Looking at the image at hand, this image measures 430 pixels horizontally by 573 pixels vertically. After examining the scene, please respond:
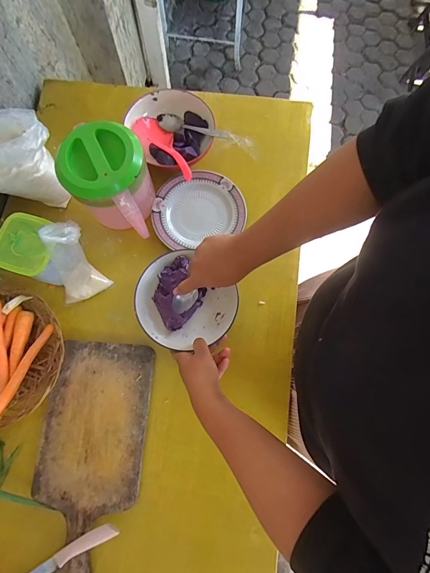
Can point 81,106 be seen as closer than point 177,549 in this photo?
No

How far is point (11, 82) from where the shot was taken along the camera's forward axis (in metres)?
0.674

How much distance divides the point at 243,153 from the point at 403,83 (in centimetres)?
163.0

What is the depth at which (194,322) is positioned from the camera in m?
0.587

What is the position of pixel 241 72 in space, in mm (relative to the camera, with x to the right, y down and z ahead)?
(141, -1115, 1707)

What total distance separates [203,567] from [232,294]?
42.3cm

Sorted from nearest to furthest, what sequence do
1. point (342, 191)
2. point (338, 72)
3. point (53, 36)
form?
point (342, 191) → point (53, 36) → point (338, 72)

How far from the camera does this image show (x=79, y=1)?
80.4 cm

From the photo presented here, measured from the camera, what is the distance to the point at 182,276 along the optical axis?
566 millimetres

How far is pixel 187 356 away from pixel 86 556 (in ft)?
1.090

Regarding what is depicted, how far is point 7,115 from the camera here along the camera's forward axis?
1.861ft

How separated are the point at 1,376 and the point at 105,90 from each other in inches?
24.86

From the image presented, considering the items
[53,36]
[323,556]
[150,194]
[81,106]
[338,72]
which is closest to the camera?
[323,556]

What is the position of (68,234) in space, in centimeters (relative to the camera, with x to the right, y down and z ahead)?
(-22.2, -7.8, 49.6)

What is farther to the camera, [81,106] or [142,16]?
[142,16]

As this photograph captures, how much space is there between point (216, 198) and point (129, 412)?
42.1cm

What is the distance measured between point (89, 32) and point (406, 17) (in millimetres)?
1953

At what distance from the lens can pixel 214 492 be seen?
52.1 centimetres

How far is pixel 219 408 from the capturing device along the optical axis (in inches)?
16.76

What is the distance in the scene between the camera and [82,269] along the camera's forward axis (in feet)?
1.896

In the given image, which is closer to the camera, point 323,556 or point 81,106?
point 323,556

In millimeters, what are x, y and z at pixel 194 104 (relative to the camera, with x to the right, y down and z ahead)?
(-41, -370, 663)

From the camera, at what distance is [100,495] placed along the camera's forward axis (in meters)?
0.511
